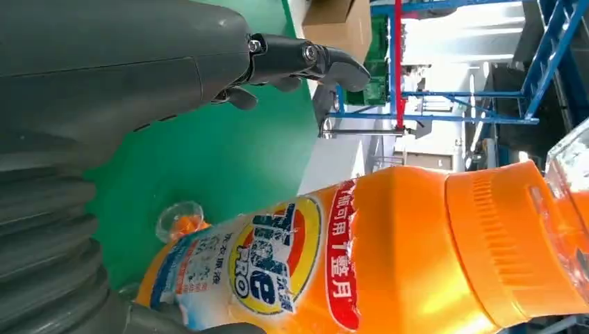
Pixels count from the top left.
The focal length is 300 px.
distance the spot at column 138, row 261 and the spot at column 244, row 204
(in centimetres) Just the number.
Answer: 23.9
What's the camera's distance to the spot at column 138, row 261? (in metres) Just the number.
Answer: 0.345
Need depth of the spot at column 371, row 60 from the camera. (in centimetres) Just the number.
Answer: 274.9
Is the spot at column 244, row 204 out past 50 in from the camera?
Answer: nope
